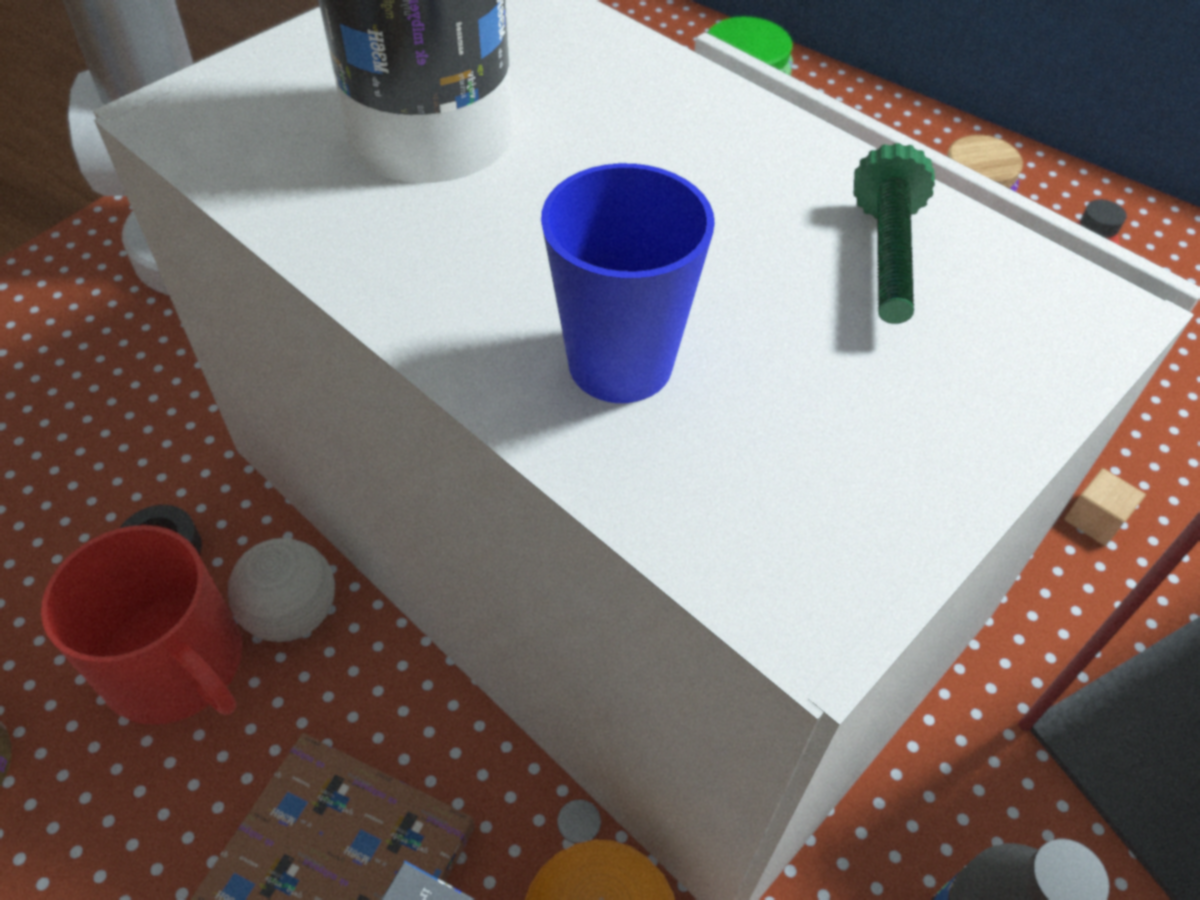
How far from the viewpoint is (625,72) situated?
58.6cm

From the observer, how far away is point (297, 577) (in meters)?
0.647

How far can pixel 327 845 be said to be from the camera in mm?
590

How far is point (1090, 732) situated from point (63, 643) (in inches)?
24.87

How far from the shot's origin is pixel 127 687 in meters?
0.607

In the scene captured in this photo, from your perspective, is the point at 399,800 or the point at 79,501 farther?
the point at 79,501

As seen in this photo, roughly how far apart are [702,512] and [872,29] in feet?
2.778

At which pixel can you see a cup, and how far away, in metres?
(617, 307), 0.381 metres

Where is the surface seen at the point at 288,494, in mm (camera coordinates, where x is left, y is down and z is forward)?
(225, 32, 744)

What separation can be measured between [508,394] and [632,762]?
214mm

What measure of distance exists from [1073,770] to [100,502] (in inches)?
27.08

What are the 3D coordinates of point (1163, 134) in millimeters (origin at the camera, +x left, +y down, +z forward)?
(-524, -293, 956)

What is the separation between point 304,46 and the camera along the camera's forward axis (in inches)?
23.46

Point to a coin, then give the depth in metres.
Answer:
(579, 821), 0.617 metres

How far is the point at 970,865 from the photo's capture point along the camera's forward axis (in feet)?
1.587

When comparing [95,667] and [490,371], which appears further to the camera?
[95,667]

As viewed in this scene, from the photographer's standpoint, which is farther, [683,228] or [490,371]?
[490,371]

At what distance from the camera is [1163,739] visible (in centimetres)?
65.0

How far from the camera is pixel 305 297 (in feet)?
1.557
